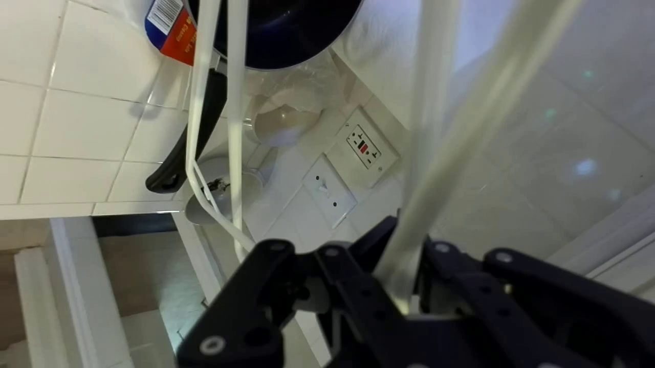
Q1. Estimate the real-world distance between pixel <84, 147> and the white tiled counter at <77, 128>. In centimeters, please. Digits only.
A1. 3.9

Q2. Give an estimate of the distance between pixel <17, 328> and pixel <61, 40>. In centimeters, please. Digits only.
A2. 281.2

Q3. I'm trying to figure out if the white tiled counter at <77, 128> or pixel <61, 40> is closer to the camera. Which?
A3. pixel <61, 40>

